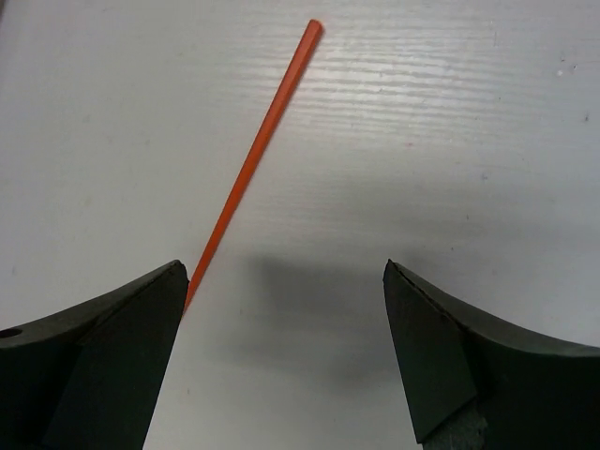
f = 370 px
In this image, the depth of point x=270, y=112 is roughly 19 cm.
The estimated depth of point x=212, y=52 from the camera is 19 cm.
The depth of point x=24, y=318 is 25 cm.
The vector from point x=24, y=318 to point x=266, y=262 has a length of 18 cm.
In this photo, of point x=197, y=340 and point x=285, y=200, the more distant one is point x=197, y=340.
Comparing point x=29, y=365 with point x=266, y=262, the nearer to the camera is point x=29, y=365.
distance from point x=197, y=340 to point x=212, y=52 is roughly 17 cm
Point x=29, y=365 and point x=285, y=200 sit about 15 cm from each other.
